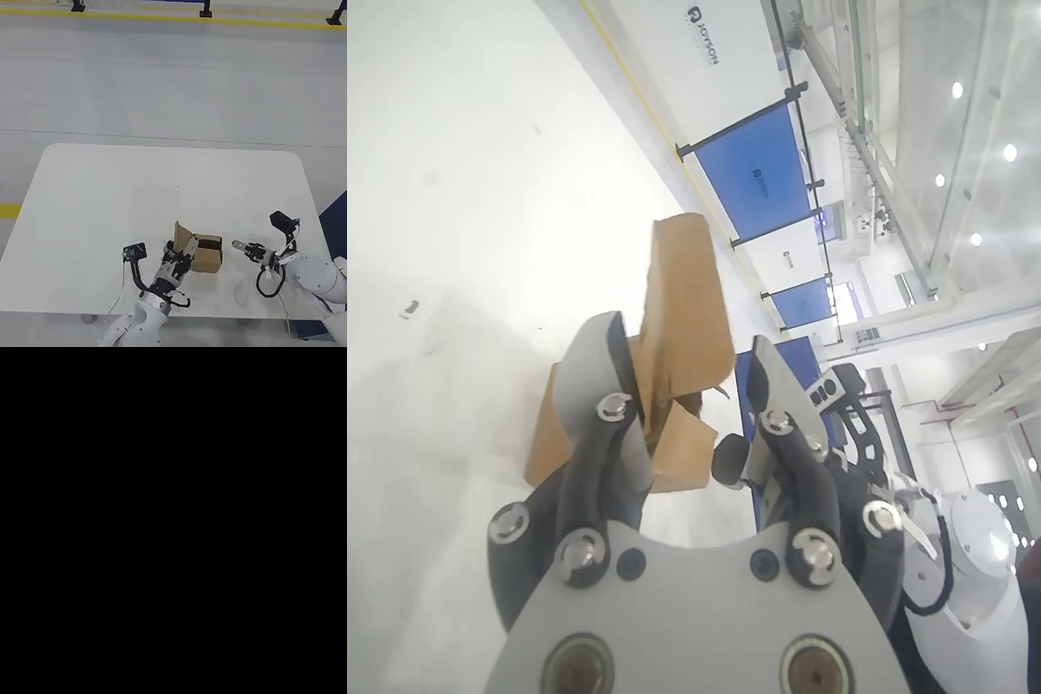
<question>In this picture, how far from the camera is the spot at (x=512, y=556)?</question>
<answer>6 cm.</answer>
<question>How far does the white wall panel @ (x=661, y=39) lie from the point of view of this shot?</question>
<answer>The white wall panel @ (x=661, y=39) sits about 227 cm away.</answer>
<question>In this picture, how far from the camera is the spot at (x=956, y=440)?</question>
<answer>Roughly 584 cm from the viewpoint.</answer>
